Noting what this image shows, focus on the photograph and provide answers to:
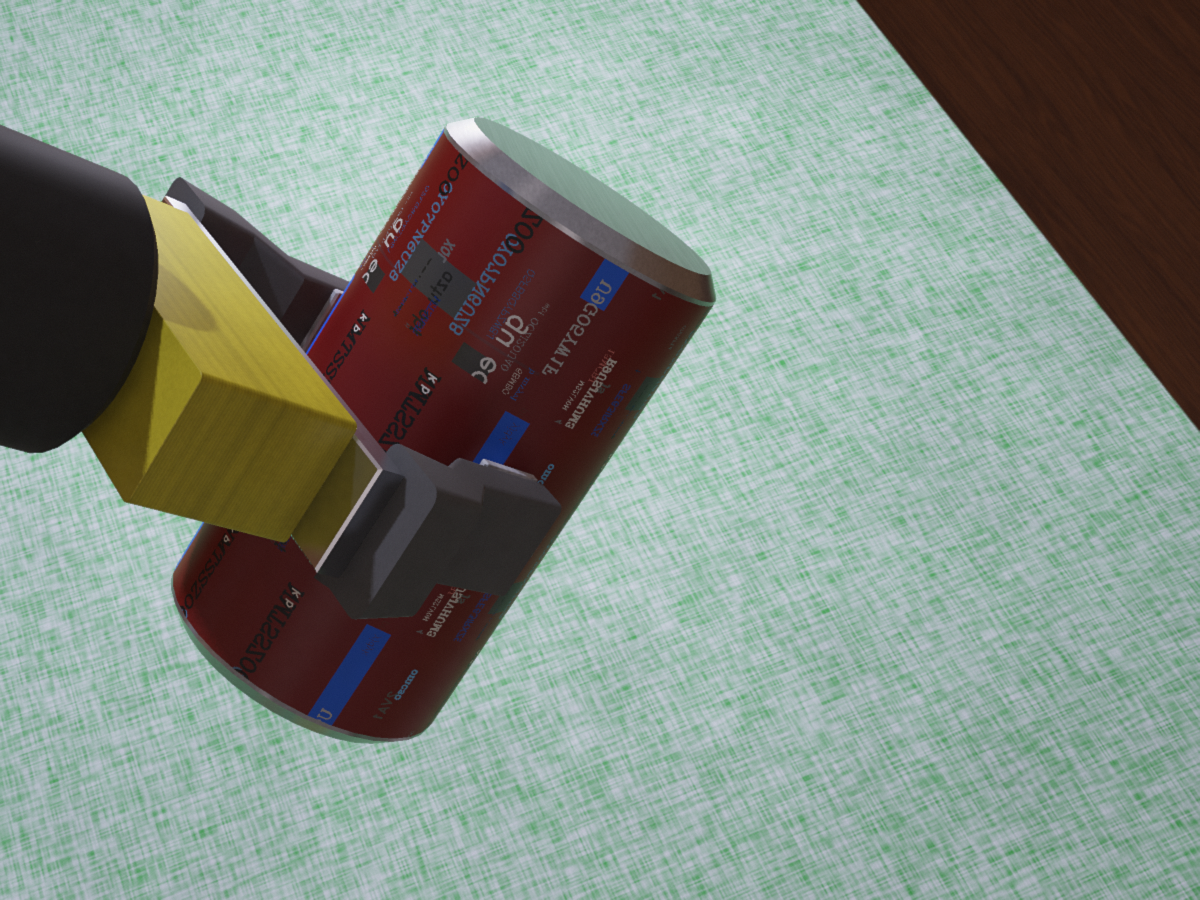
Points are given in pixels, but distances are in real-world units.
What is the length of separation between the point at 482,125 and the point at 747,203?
541 millimetres

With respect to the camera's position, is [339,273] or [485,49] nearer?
[339,273]

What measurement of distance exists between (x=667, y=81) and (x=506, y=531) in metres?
0.642

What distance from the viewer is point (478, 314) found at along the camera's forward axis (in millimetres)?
336

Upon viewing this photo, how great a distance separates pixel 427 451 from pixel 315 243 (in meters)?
0.544

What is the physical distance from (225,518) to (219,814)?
0.412m

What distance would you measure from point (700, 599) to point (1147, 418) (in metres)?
0.230

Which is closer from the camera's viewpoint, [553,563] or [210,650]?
[210,650]

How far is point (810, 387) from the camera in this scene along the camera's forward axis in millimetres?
813

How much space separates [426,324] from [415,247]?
0.052 ft

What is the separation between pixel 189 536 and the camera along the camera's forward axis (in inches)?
29.96

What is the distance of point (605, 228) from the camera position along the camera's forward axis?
334 mm

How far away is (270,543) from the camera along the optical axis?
354 mm

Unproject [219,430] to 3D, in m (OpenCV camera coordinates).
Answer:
(-0.063, -0.003, 0.290)

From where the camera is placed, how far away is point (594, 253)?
1.087 feet

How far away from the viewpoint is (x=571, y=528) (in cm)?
76.5

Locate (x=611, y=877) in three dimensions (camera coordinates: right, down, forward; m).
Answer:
(0.004, 0.163, 0.668)

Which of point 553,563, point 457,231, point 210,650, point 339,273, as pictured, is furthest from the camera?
point 339,273

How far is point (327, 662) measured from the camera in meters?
0.355

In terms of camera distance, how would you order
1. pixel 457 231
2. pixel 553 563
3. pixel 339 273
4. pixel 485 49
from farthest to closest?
1. pixel 485 49
2. pixel 339 273
3. pixel 553 563
4. pixel 457 231

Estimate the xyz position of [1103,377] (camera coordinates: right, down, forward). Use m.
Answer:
(0.234, -0.034, 0.817)

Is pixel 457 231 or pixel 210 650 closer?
pixel 457 231

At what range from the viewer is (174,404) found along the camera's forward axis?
286mm
